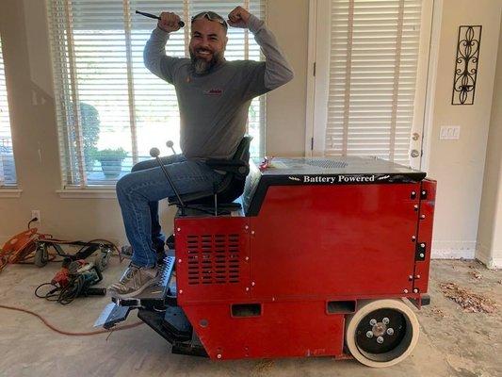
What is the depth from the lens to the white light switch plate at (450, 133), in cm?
297.9
